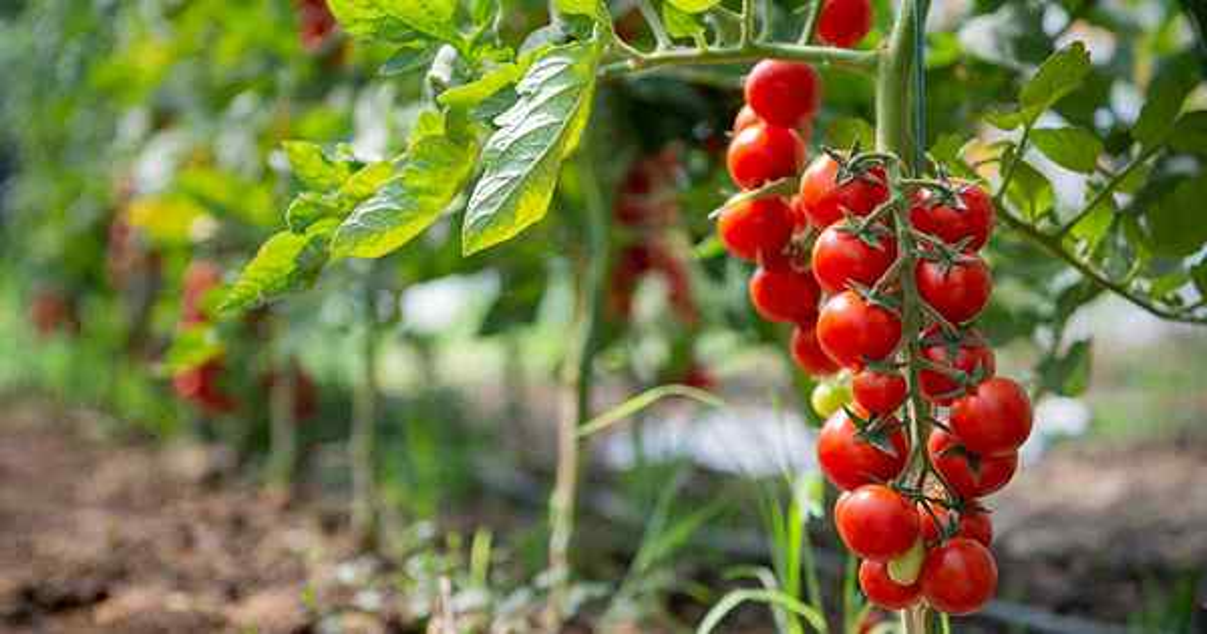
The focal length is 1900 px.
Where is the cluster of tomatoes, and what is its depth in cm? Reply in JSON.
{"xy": [876, 349], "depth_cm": 60.3}
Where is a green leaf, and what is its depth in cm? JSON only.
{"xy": [532, 145], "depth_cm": 63.5}
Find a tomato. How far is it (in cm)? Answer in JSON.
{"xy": [859, 453], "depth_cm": 62.1}
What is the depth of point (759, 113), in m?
0.720
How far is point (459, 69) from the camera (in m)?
0.723
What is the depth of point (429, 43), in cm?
70.7
